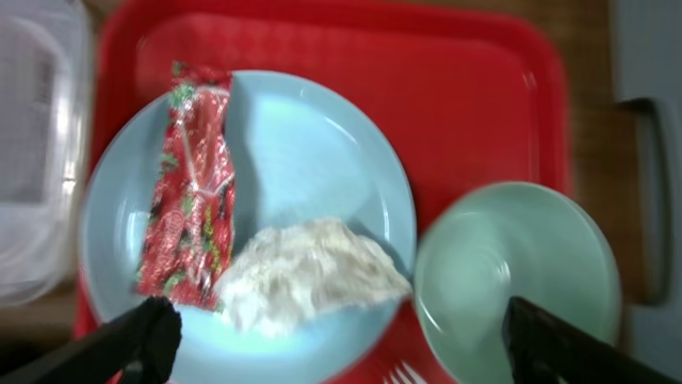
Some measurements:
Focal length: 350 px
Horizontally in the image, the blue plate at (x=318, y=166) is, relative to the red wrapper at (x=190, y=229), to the right.
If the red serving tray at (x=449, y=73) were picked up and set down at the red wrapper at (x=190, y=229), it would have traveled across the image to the left.
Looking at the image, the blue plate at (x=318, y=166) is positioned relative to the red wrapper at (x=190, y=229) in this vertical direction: up.
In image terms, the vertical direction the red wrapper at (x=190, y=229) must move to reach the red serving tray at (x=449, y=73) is up.
